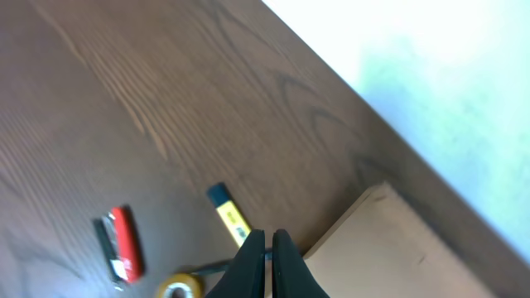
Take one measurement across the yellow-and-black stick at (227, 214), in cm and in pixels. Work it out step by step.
Real span: about 3.0 cm
Endpoints: (221, 219), (238, 208)
Span in pixels = sqrt((238 - 221)^2 + (219 - 208)^2) = 20 px
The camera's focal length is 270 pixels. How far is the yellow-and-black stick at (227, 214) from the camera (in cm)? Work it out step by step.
Depth = focal length * real span / span in pixels = 270 * 3.0 / 20 = 40.5 cm
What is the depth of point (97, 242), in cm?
37.4
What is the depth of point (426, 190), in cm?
48.9
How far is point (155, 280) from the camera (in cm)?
37.1
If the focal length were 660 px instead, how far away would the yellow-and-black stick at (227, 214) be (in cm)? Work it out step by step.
Depth = focal length * real span / span in pixels = 660 * 3.0 / 20 = 99.0 cm
